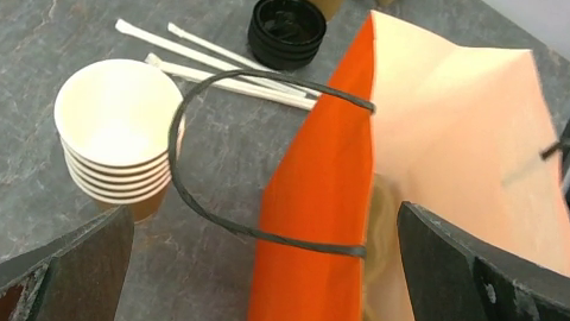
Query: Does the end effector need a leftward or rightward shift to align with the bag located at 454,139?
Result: From what I can see, right.
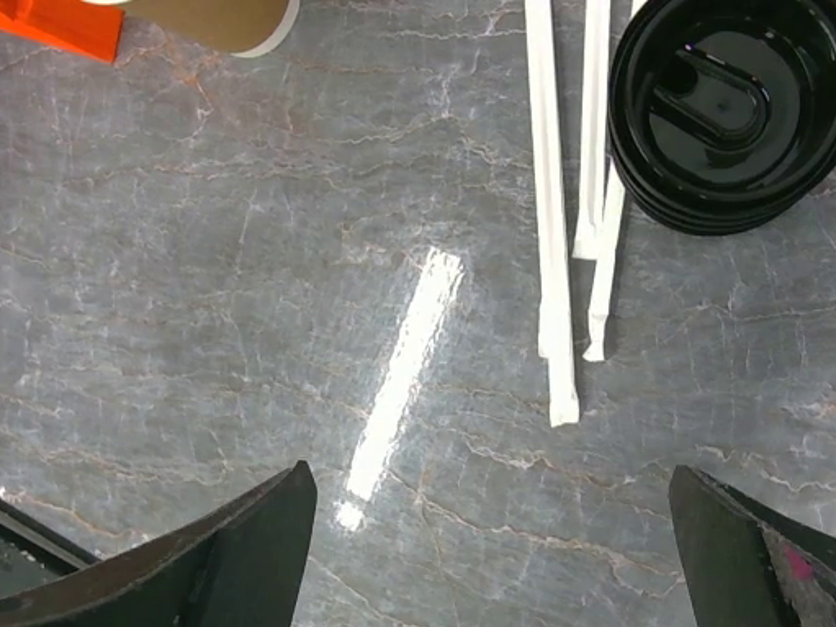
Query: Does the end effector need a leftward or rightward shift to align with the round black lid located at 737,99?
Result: From what I can see, right.
